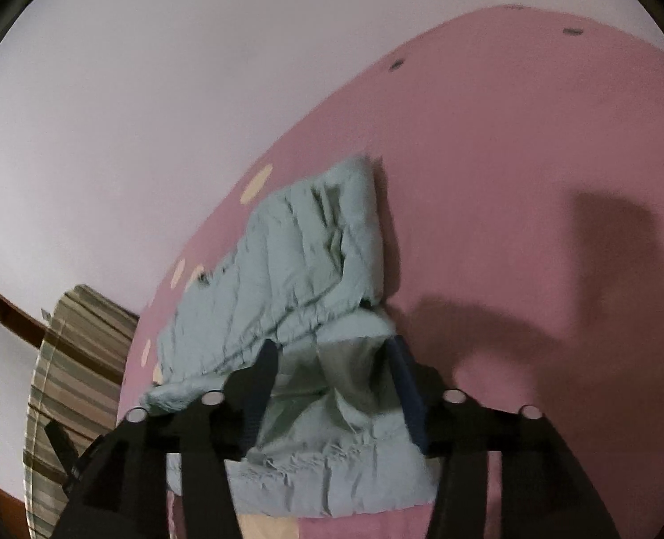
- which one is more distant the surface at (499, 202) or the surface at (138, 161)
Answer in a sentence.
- Of the surface at (499, 202) and the surface at (138, 161), the one with the larger depth is the surface at (138, 161).
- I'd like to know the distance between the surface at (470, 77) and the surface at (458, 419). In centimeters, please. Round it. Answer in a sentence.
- distance from the surface at (470, 77) to the surface at (458, 419) is roughly 38 centimeters
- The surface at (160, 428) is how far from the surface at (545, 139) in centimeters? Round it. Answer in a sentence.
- Measured point to point, the surface at (545, 139) and the surface at (160, 428) are 30 centimeters apart.
